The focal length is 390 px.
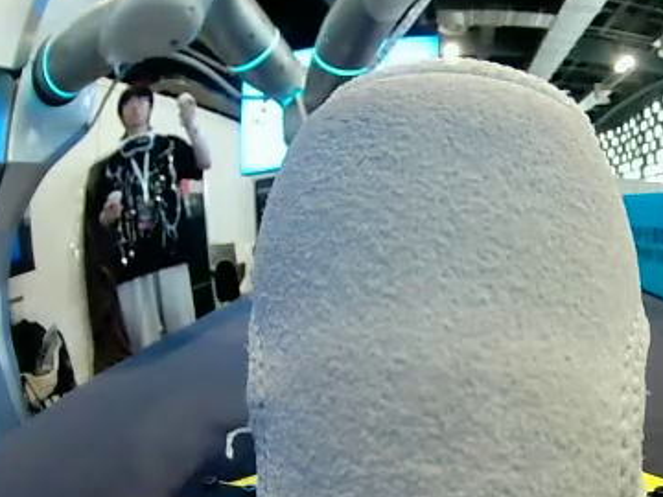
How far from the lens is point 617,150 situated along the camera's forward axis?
5.666m

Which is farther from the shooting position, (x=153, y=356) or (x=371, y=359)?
(x=153, y=356)

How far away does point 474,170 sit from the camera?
5.2cm

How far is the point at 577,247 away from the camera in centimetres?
4.6

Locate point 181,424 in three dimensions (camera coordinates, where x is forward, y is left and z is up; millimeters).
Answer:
(223, 106, -104)

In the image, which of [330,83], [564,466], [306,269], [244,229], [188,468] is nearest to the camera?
[564,466]

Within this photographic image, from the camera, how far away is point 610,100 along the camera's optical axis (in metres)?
5.561

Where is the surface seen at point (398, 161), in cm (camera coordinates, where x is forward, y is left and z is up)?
(5.6, -0.9, 1.3)

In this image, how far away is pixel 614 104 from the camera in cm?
558.2

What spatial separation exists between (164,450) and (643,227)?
0.576 meters

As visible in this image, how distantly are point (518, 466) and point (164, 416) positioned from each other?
25.7cm

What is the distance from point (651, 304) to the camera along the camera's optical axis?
0.334m

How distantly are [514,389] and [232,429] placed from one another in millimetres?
207

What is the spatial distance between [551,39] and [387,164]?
5.881 metres

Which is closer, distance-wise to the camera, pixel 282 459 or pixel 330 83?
pixel 282 459

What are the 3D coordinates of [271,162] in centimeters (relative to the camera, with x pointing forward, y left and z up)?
(194.9, 32.2, 43.6)

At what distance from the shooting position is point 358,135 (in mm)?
60

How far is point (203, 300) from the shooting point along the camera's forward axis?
3049 millimetres

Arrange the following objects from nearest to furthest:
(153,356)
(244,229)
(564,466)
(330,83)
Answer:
(564,466) < (153,356) < (330,83) < (244,229)

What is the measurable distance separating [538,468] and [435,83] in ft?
0.196

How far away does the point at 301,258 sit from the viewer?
0.059 m

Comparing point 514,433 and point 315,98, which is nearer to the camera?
point 514,433

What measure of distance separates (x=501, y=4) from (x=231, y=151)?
384.4cm
